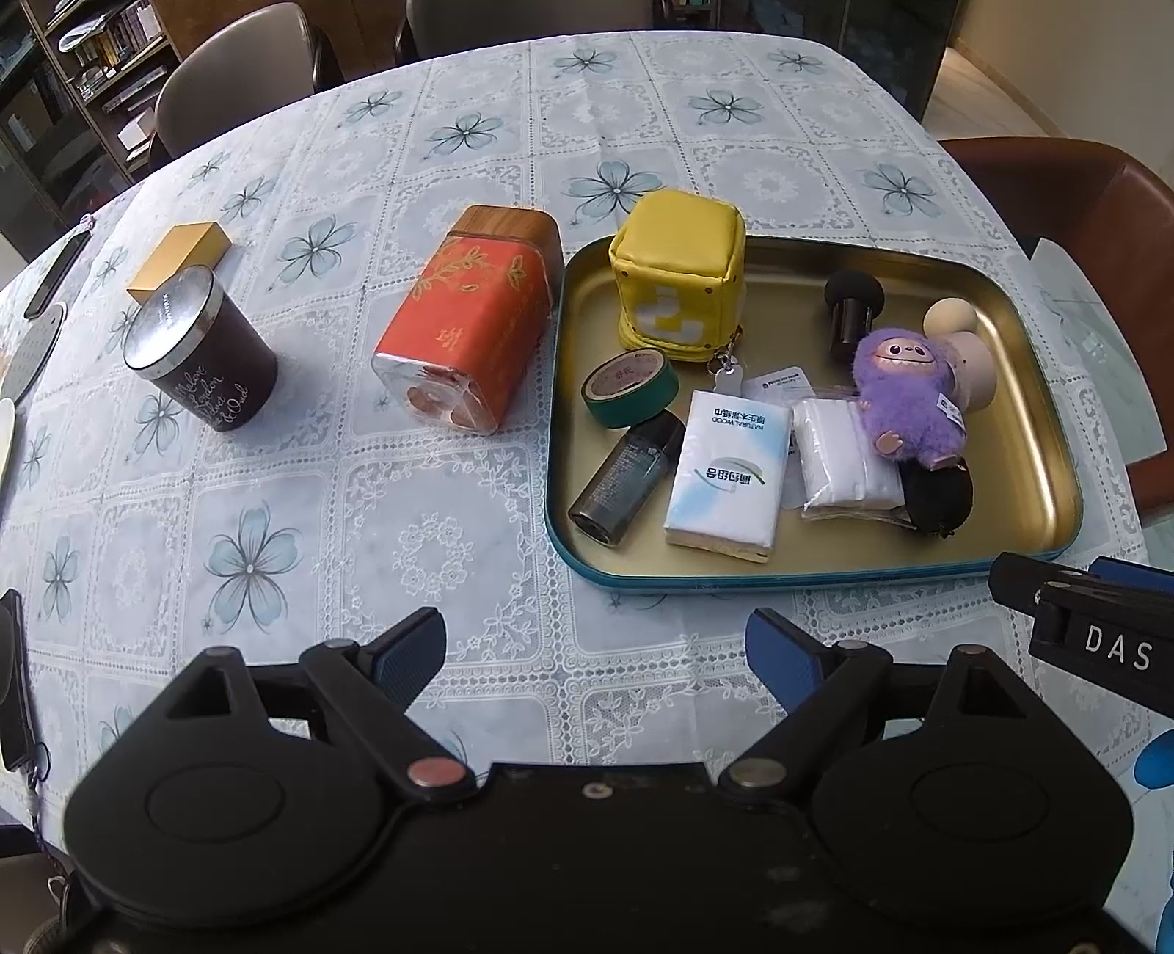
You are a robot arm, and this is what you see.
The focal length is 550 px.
Between the yellow soft cube pouch and the small gold box @ (202,243), the one that comes first in depth is the yellow soft cube pouch.
The green tape roll has a width of 1.8in.
